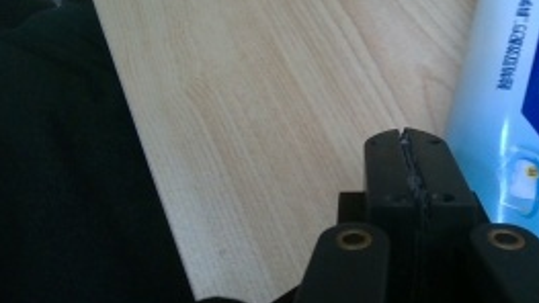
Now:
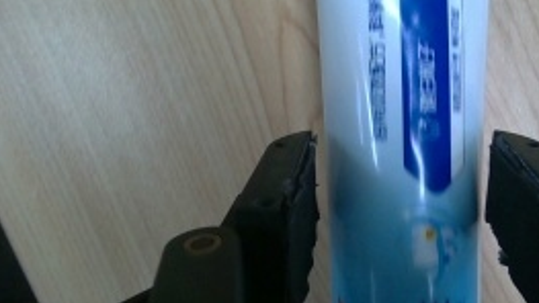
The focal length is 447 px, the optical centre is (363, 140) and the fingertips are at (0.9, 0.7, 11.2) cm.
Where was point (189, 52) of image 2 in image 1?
[351, 115]
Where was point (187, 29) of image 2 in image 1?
[348, 99]
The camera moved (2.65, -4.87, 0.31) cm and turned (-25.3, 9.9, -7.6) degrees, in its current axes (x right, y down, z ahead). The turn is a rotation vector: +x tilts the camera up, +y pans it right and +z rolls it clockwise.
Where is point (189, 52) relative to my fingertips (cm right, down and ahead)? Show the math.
Same point in image 1: (351, 115)
Lens distortion: small
Without the rotation = (351, 115) rotated by (25.3, -9.9, 7.6) degrees = (283, -113)
Shift in y = -113 - 52 = -165 px
Pixels from centre = -113 - 140 = -253 px
Depth = (focal length × move down - pixels from centre × move ahead) / shift = (447 × (-4.87) - (-253) × 0.31) / (-165) = (-2176.89 - (-78.43)) / (-165) = -2098.46 / (-165) = 12.7 cm
Right of the camera = (x - centre x) × depth / focal length = (189 - 363) × 12.7 / 447 = -4.9 cm
Down from the camera = (y - centre y) × depth / focal length = (52 - 140) × 12.7 / 447 = -2.5 cm
From the fingertips = (right, down, depth) - fingertips = (-4.9, -2.5, 12.7) - (0.9, 0.7, 11.2) = (-5.8, -3.2, 1.5) cm
If I closed now, would that point be between the fingertips? no
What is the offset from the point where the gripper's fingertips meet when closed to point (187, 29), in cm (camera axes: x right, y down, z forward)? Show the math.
Same point in image 1: (348, 99)
Lens distortion: small
Without the rotation = (348, 99) rotated by (25.3, -9.9, 7.6) degrees = (281, -135)
Shift in y = -135 - 29 = -164 px
Pixels from centre = -135 - 140 = -275 px
Depth = (focal length × move down - pixels from centre × move ahead) / shift = (447 × (-4.87) - (-275) × 0.31) / (-164) = (-2176.89 - (-85.25)) / (-164) = -2091.64 / (-164) = 12.8 cm
Right of the camera = (x - centre x) × depth / focal length = (187 - 363) × 12.8 / 447 = -5.0 cm
Down from the camera = (y - centre y) × depth / focal length = (29 - 140) × 12.8 / 447 = -3.2 cm
From the fingertips = (right, down, depth) - fingertips = (-5.0, -3.2, 12.8) - (0.9, 0.7, 11.2) = (-5.9, -3.9, 1.6) cm
If I closed now, would that point be between the fingertips? no
